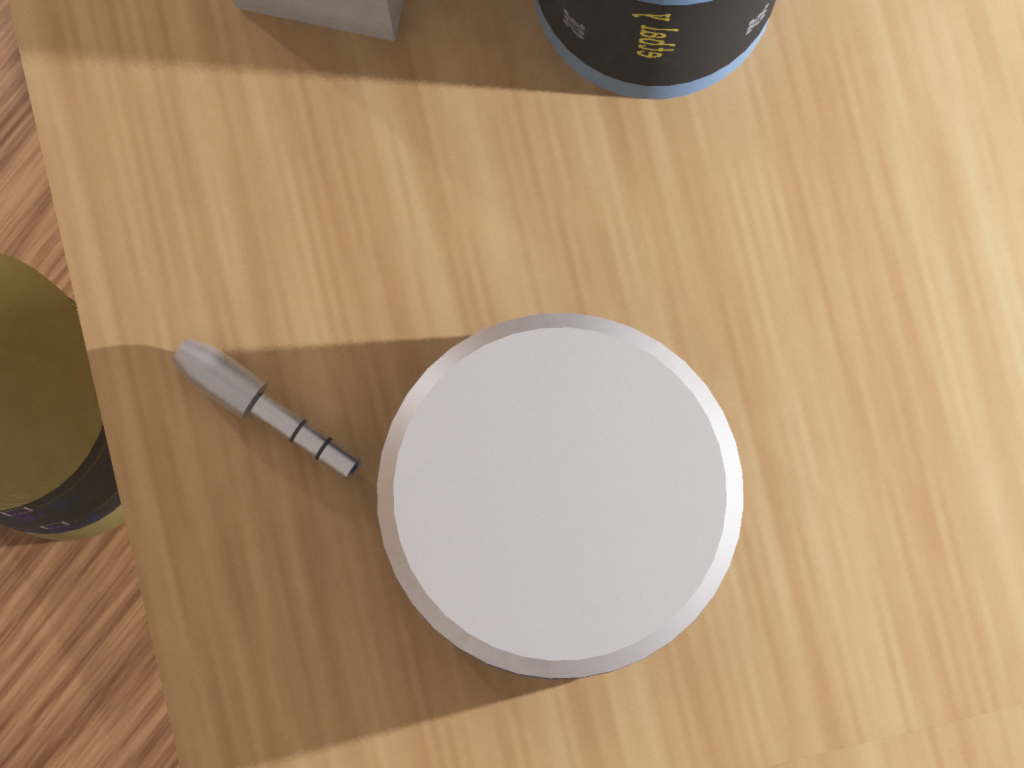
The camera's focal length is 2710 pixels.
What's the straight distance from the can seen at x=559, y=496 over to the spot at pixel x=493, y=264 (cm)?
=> 7.1 centimetres
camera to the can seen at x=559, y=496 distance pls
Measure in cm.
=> 62.5 centimetres
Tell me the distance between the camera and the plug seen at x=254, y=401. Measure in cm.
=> 65.5 centimetres
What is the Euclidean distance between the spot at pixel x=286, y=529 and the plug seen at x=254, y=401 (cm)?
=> 3.2 centimetres
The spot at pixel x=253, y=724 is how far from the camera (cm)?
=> 65.4 centimetres
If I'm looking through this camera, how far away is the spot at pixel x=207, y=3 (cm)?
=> 67.4 centimetres
